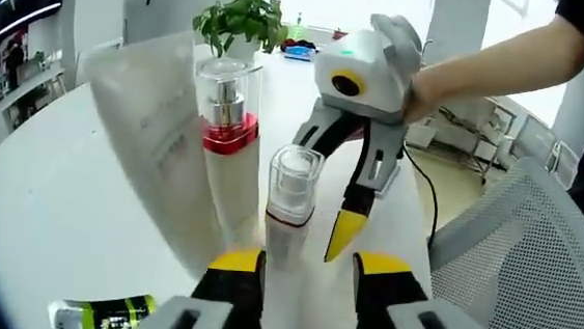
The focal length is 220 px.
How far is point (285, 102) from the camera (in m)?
0.52
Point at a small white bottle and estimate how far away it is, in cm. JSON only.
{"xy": [296, 169], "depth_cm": 12.3}
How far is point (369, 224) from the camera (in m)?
0.25
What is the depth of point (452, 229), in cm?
21.5
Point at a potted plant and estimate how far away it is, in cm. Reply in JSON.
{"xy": [245, 24], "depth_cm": 65.8}
